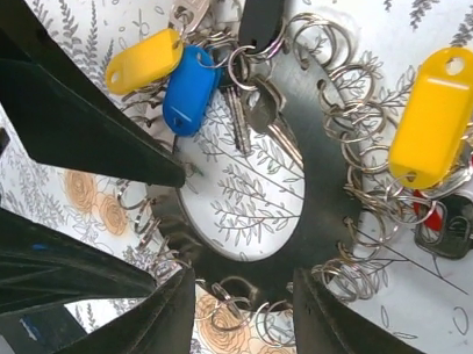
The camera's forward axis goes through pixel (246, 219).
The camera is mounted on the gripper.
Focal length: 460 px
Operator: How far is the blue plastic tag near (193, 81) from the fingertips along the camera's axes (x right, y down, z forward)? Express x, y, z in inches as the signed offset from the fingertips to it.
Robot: (-0.9, -3.3, 2.6)
